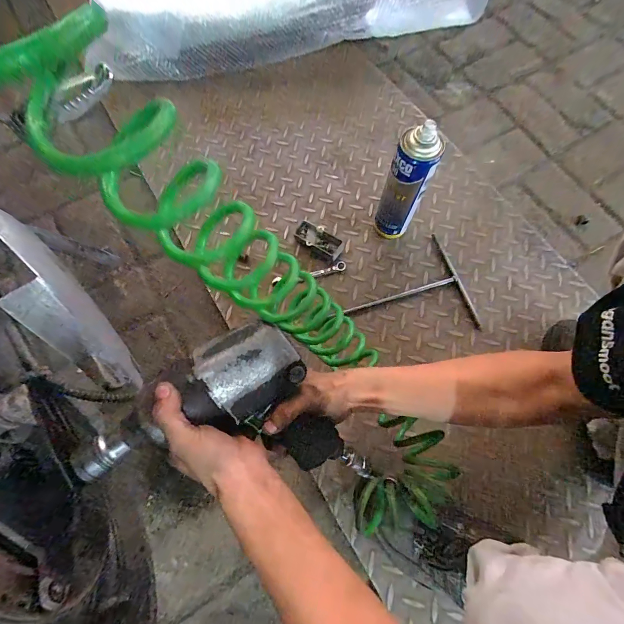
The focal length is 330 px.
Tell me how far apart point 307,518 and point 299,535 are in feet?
0.055

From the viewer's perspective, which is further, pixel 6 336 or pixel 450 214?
pixel 450 214

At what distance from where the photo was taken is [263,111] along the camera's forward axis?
72.3cm

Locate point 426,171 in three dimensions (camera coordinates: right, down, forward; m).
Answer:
(0.163, -0.200, 0.469)

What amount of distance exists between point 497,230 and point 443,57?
1.640 feet

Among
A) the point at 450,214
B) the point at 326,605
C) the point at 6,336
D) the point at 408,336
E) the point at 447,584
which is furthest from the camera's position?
the point at 450,214

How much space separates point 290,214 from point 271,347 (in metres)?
0.433

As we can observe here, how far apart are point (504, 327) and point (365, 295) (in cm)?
24.8

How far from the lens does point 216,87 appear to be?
0.740 metres

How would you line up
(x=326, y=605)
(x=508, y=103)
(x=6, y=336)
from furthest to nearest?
(x=508, y=103) → (x=6, y=336) → (x=326, y=605)

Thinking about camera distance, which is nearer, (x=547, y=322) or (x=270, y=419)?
(x=270, y=419)

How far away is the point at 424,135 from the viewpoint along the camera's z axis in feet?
1.448

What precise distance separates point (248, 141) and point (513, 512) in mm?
844

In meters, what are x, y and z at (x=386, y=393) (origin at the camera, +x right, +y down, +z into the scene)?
(0.079, 0.087, 0.349)

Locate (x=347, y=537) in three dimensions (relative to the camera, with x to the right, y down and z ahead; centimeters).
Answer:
(5.1, 32.9, 48.0)

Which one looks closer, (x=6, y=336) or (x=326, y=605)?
(x=326, y=605)

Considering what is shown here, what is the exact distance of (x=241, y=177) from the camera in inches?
27.53

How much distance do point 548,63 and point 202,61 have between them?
80.1 cm

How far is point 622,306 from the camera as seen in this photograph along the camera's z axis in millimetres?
270

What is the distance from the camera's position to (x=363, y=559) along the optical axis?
1.534ft

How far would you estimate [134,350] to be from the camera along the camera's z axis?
1.888 ft

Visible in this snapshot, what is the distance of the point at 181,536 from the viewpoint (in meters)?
0.491

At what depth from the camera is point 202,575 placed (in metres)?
0.474
